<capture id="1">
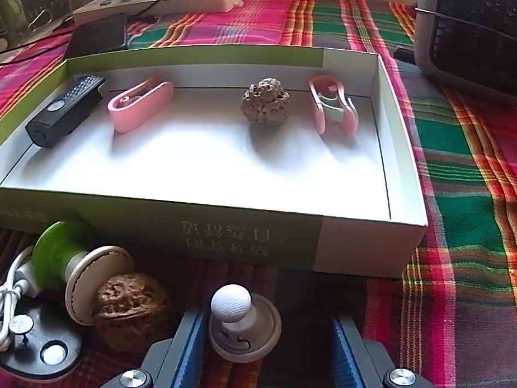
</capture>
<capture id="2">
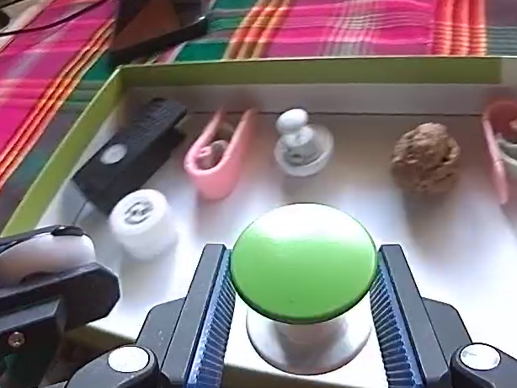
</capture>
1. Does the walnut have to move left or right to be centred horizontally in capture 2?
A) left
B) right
A)
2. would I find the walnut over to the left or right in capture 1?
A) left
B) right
A)
